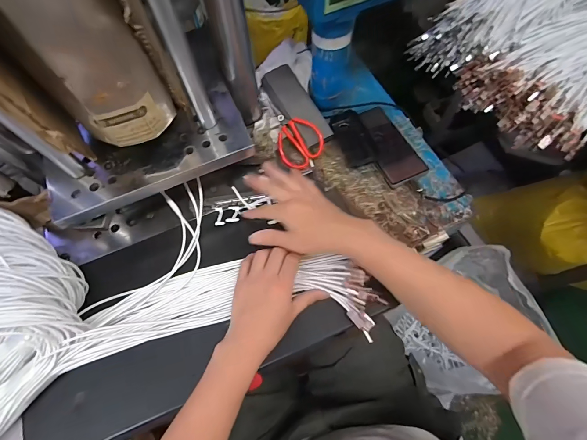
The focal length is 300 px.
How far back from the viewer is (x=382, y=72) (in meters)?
1.617

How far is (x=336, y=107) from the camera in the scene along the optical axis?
0.593 metres

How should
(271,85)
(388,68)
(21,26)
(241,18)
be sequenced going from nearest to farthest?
(21,26) < (241,18) < (271,85) < (388,68)

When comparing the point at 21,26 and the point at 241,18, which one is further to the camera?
the point at 241,18

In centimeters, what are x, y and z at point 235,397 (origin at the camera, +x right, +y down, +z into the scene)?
(-7.1, 21.5, 36.1)

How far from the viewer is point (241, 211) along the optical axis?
50.7cm

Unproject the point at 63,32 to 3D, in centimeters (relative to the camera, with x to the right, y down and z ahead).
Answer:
(-20.6, -16.7, 26.4)

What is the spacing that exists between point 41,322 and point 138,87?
0.308m

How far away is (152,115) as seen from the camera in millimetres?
364

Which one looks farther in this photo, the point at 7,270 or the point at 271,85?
the point at 271,85

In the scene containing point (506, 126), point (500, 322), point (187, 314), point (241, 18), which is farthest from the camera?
point (506, 126)

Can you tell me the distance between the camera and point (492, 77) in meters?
0.613

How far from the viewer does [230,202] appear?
20.05 inches

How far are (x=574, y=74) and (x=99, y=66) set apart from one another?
2.495 ft

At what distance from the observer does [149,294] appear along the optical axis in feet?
1.446

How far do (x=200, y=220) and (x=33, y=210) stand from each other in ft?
0.877

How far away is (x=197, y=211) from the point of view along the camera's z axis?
0.492m

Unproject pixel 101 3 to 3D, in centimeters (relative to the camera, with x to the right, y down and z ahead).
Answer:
(-17.5, -19.7, 27.2)

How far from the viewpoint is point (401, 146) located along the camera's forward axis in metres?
0.554

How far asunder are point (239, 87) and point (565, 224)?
0.875 meters

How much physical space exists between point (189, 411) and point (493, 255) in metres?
0.719

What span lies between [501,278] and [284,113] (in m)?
0.646

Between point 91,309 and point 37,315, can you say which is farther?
point 91,309
